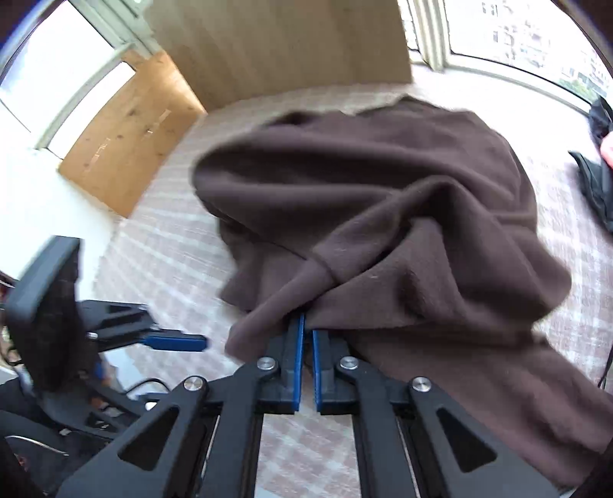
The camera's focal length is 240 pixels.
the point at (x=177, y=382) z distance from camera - 258 mm
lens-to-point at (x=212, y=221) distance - 352 mm
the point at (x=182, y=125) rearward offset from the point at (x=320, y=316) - 458 mm
